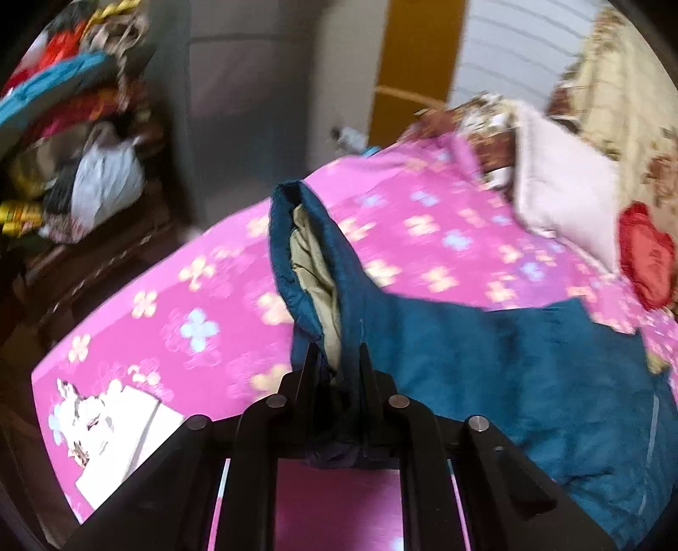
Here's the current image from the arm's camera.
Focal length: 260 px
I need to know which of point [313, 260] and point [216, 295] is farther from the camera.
point [216, 295]
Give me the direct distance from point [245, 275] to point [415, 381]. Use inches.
7.8 inches
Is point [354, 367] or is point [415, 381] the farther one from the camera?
point [415, 381]
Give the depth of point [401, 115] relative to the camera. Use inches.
36.0 inches
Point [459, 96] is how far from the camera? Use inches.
29.0 inches
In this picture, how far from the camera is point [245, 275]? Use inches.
10.5 inches
